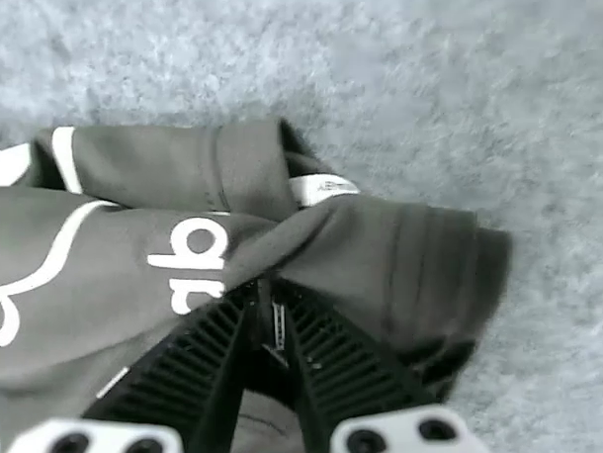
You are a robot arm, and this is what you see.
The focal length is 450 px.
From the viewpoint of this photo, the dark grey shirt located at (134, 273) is 13cm away.
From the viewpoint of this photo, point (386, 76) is 14cm away.
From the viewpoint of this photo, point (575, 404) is 20cm away.
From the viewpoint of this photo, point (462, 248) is 14cm away.
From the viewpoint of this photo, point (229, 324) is 11cm away.
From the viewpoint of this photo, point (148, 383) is 9cm away.
